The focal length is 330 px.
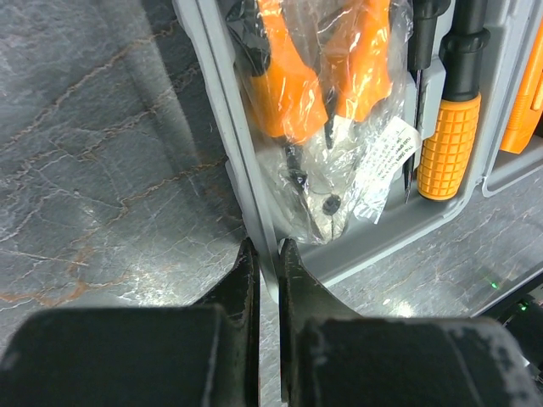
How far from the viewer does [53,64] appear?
0.087 metres

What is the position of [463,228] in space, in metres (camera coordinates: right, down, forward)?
(0.143, 0.018, 0.253)

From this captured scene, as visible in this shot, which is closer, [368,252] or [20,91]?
[20,91]

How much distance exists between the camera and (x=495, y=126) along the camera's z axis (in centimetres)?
15.4

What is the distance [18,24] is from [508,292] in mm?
508

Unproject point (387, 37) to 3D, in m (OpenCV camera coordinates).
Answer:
(0.034, -0.052, 0.102)

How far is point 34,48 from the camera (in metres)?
0.083

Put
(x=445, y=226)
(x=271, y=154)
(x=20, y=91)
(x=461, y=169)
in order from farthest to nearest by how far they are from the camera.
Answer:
1. (x=445, y=226)
2. (x=461, y=169)
3. (x=271, y=154)
4. (x=20, y=91)

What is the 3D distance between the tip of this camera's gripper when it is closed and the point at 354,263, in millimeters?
44

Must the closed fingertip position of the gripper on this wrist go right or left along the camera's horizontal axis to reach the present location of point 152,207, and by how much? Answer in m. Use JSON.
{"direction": "left", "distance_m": 0.044}

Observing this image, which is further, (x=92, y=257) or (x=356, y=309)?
(x=356, y=309)

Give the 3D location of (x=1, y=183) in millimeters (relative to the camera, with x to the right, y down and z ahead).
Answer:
(-80, -6, 96)

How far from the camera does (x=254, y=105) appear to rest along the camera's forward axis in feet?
0.336

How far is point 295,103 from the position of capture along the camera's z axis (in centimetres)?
10.0

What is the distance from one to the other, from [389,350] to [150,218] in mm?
110

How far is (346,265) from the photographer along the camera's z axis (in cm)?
16.3

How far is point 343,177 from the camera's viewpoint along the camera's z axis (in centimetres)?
12.5

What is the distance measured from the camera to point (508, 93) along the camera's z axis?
0.144m

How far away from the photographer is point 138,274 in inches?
5.38

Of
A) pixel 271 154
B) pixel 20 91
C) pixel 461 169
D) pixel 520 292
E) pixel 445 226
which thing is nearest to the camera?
pixel 20 91

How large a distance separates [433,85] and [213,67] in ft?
0.285

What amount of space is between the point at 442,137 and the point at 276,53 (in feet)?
0.297

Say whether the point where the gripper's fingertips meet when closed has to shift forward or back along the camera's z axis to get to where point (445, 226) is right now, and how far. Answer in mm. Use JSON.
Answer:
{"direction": "forward", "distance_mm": 88}

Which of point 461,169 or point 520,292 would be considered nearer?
point 461,169

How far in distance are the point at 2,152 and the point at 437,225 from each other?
188mm

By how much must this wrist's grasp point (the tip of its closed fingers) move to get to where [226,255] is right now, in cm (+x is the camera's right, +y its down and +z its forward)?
(-2.1, 0.4, 0.4)

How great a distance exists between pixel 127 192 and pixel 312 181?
65 mm
